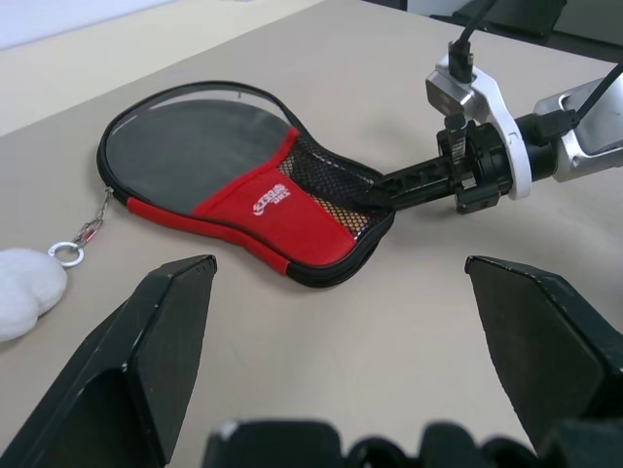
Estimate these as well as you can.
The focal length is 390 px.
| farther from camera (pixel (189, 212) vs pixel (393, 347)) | Pixel (189, 212). |
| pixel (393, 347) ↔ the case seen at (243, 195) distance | 16.4 cm. |
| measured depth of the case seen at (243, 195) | 31.3 cm. |
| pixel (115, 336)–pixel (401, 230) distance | 27.9 cm. |
